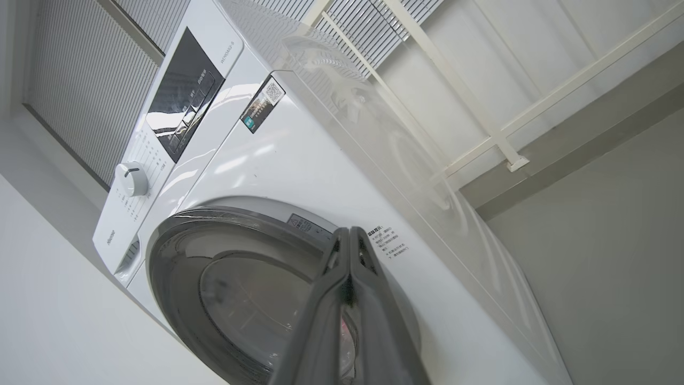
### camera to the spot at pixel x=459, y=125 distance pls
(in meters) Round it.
about 1.20 meters

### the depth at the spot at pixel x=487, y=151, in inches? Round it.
about 48 inches

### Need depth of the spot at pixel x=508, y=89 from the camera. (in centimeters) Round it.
about 108 centimeters

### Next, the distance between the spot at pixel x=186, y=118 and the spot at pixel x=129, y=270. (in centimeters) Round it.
about 36 centimeters

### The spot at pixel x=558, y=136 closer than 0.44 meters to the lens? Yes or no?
no

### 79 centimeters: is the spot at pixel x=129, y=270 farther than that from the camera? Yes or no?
no

